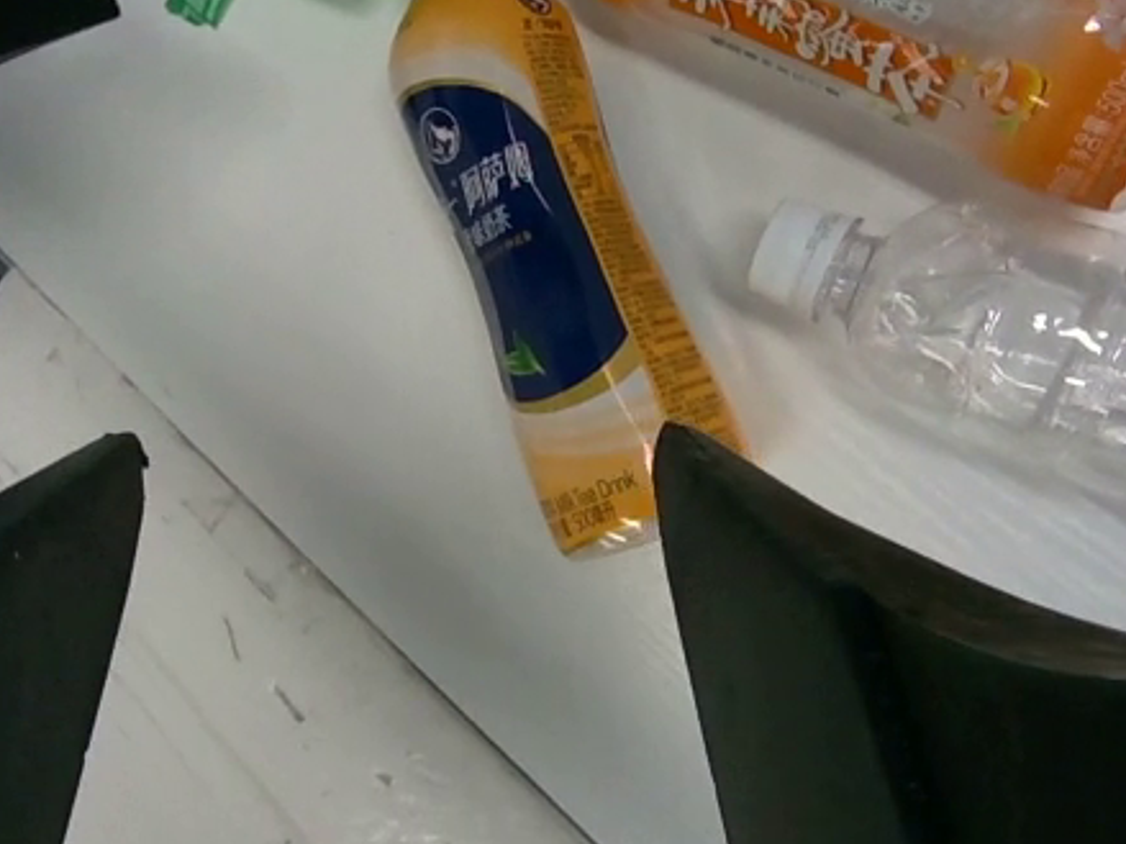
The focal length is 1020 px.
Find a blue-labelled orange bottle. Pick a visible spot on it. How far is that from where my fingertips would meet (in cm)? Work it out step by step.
Where the fingertips would meet: at (397, 449), depth ≈ 14.9 cm
Blue-labelled orange bottle: at (532, 247), depth ≈ 29.9 cm
Forward = object depth - fingertip depth = 29.9 - 14.9 = 15.0 cm
Right of the fingertips ≈ 3.4 cm
Down from the fingertips ≈ -4.0 cm
Straight-line distance = √(forward² + right² + down²) = √(15.0² + 3.4² + (-4.0)²) = 15.9 cm
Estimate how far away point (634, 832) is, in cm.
34.6
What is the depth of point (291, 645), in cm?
40.7
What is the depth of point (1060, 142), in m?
0.24
